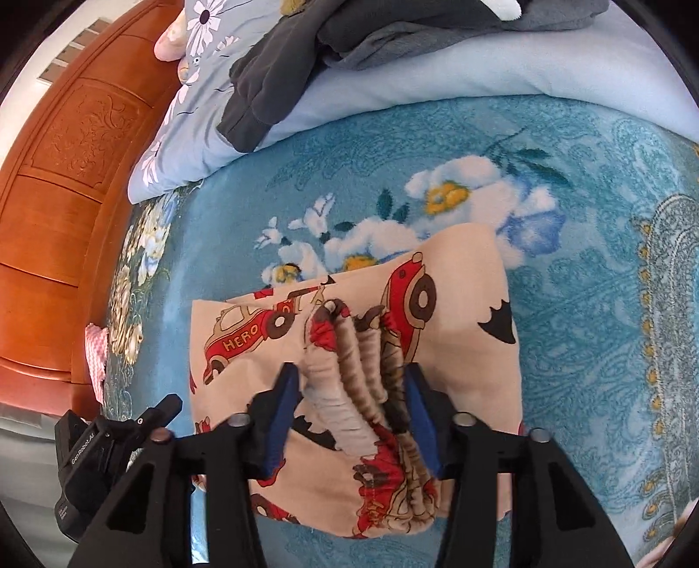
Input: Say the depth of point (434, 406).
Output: 8.2 centimeters
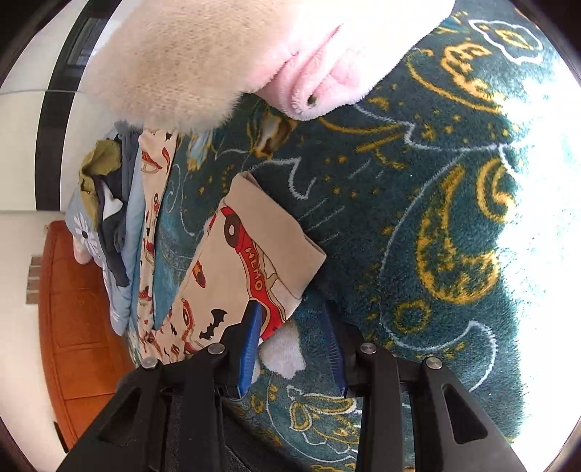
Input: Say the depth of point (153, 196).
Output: 38.6 centimeters
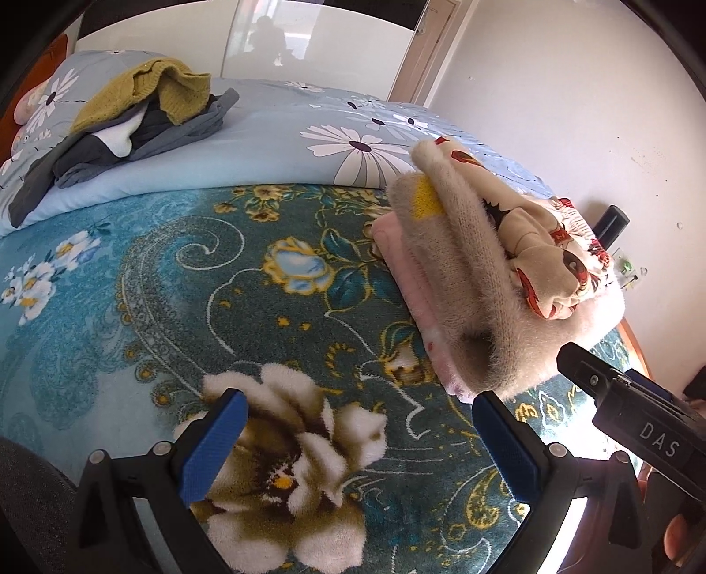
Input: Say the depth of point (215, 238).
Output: 27.0 centimeters
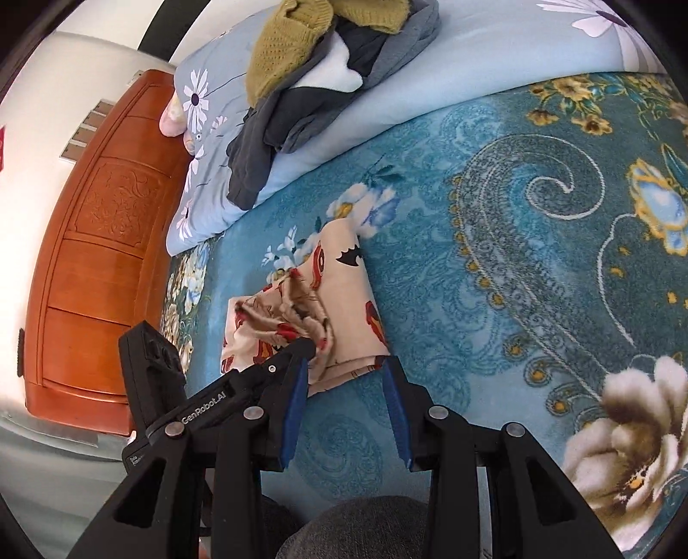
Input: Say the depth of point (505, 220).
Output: 17.5 centimeters
